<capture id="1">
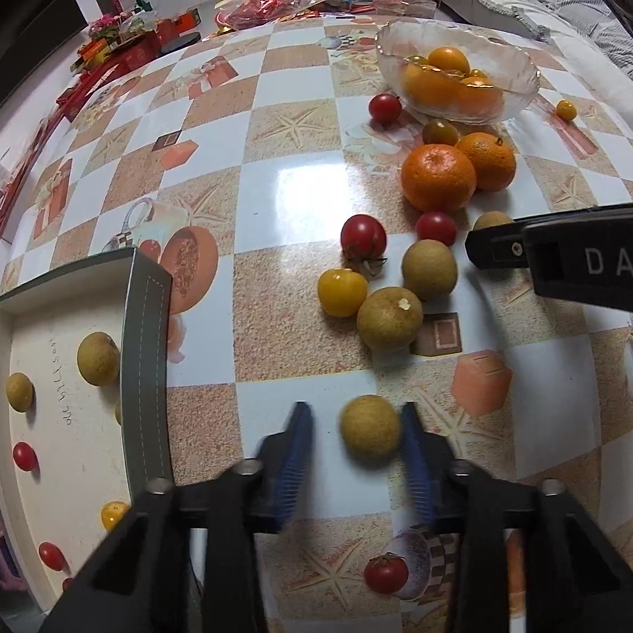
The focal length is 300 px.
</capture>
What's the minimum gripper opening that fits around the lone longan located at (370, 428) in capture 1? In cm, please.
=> It measures about 2.3 centimetres.
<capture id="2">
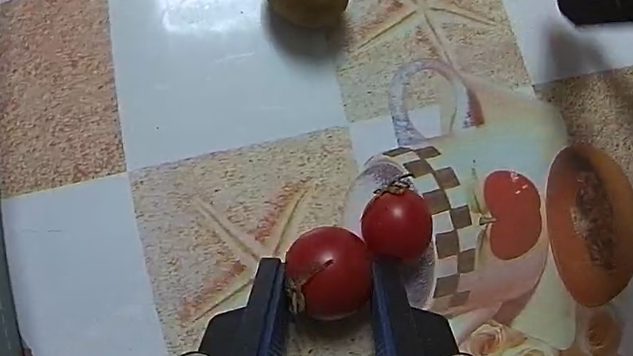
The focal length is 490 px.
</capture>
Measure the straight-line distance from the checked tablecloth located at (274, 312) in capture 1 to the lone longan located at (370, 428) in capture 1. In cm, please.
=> About 6.9 centimetres.
